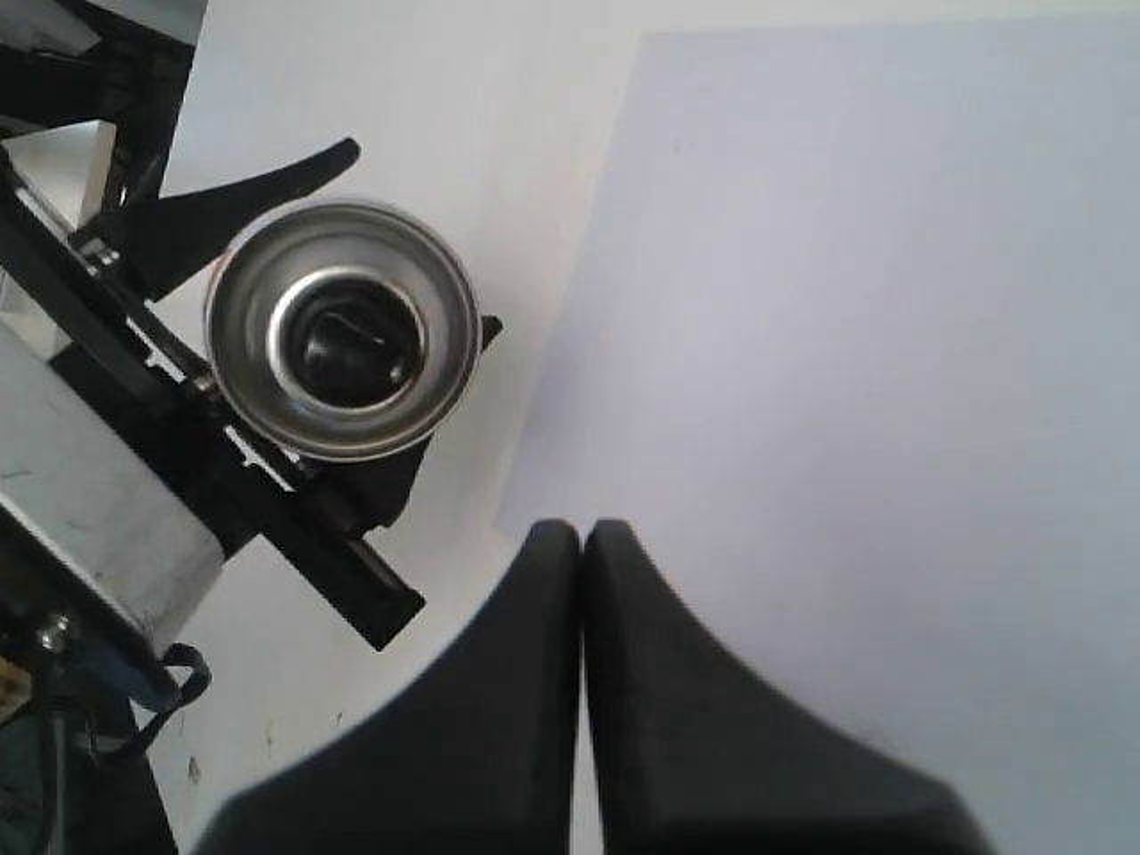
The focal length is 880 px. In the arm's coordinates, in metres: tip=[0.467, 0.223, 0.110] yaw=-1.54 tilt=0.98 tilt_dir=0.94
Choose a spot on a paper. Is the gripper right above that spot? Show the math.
Paper: at (845, 357)
Going straight down, the gripper lands at: (995, 611)
Offset right in the picture ≈ -0.036 m
Offset up in the picture ≈ 0.066 m
Picture right, in the arm's axes = (cos(yaw), sin(yaw)) = (cos(-1.54), sin(-1.54)) = (0.031, -1.000)
Picture up, in the arm's axes = (-sin(yaw), cos(yaw)) = (1.000, 0.031)
Move = offset right × picture right + offset up × picture up = -0.036 × (0.031, -1.000) + 0.066 × (1.000, 0.031) = (0.065, 0.038) m
Goal = tip + move = (0.467, 0.223) + (0.065, 0.038) = (0.532, 0.261) m
Distance to move = √(0.065² + 0.038²) = 0.075 m
Lined up (within 0.02 m)? 0.075 ≥ 0.02, so no
